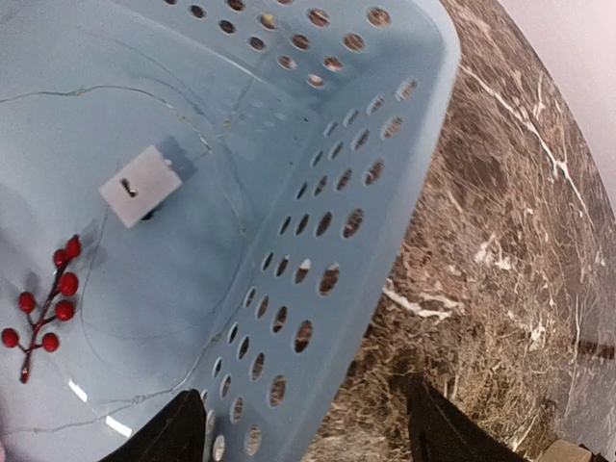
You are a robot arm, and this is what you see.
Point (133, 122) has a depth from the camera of 124mm.
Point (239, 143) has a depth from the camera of 139mm.
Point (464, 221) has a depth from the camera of 188mm.
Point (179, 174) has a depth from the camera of 131mm.
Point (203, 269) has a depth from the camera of 133mm.
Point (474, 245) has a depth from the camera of 191mm.
